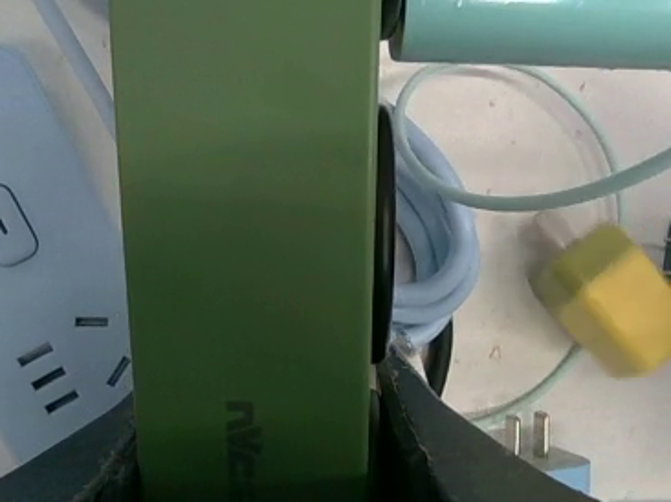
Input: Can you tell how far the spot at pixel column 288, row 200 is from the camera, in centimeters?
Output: 7.5 cm.
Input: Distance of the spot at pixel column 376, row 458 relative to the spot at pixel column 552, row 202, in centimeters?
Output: 16.8 cm.
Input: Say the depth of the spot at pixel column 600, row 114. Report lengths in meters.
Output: 0.275 m.
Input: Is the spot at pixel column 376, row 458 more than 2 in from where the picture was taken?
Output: Yes.
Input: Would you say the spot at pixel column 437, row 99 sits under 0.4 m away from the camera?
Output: Yes.
